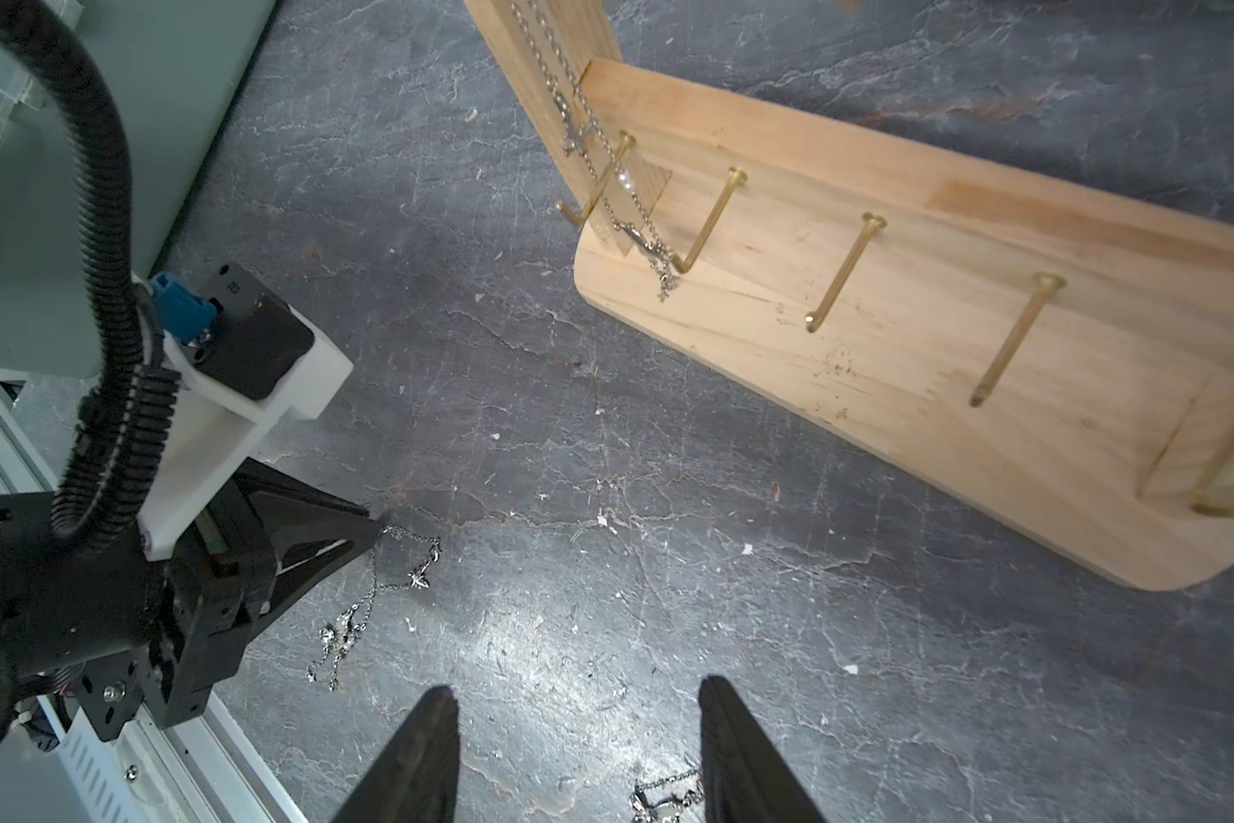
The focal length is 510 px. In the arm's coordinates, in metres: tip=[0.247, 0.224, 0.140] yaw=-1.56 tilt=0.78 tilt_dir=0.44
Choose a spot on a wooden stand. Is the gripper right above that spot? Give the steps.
Wooden stand: at (1112, 319)
Spot straight below the gripper: (697, 642)
Offset right in the picture ≈ 0.113 m
Offset up in the picture ≈ 0.082 m
Picture right, in the arm's axes = (cos(yaw), sin(yaw)) = (cos(-1.56), sin(-1.56)) = (0.011, -1.000)
Picture up, in the arm's axes = (-sin(yaw), cos(yaw)) = (1.000, 0.011)
Move = offset right · picture right + offset up · picture up = 0.113 · (0.011, -1.000) + 0.082 · (1.000, 0.011) = (0.083, -0.112) m
Goal = tip + move = (0.247, 0.224) + (0.083, -0.112) = (0.330, 0.112) m
Length of the move = √(0.083² + (-0.112)²) = 0.139 m
Lined up (within 0.02 m)? 0.139 ≥ 0.02, so no
